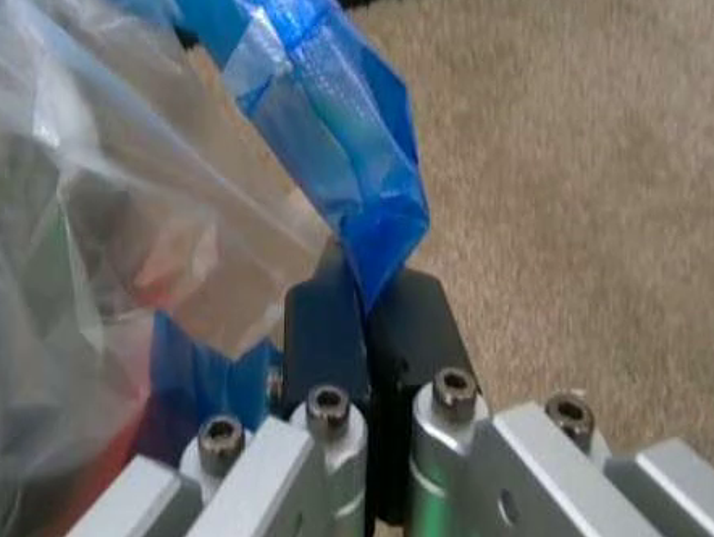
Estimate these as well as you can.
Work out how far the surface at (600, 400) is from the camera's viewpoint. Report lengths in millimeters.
It's 311 millimeters away.
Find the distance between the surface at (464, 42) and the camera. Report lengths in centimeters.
I'd say 44.5 centimeters.
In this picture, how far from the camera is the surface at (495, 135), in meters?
Close to 0.402 meters.
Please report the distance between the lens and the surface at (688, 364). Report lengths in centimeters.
It's roughly 31.6 centimeters from the lens.
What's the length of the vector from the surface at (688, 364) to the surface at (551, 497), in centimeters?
Best guess: 29.2 centimeters.
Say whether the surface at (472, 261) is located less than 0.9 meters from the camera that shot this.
yes
